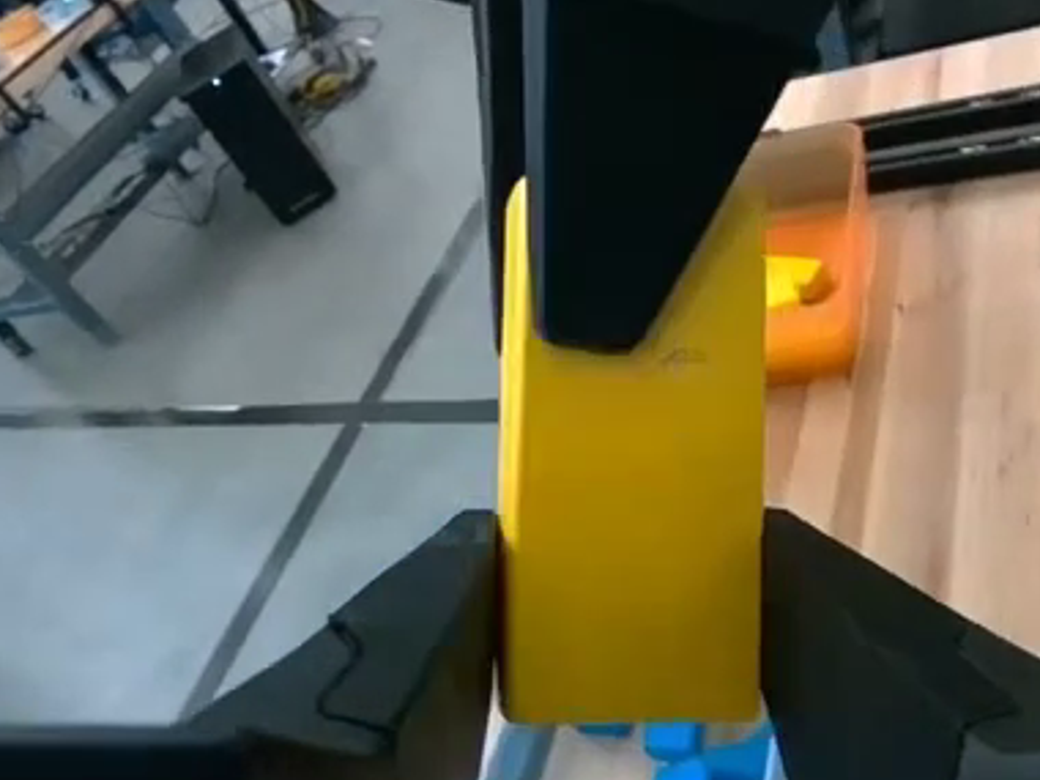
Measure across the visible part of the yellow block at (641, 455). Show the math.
True size ≈ 2.8 cm
Endpoints: (500, 453), (760, 457)
Size in the image = √((760 − 500)² + (457 − 453)²) = 260 px
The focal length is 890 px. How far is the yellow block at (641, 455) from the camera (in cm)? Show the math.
Depth = focal length × true size / size in the image = 890 × 2.8 / 260 = 9.6 cm
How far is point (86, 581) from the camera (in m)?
2.44
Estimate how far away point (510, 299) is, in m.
0.10
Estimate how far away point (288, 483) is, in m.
2.37
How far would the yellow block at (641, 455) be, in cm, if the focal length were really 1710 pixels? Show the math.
Depth = focal length × true size / size in the image = 1710 × 2.8 / 260 = 18.4 cm
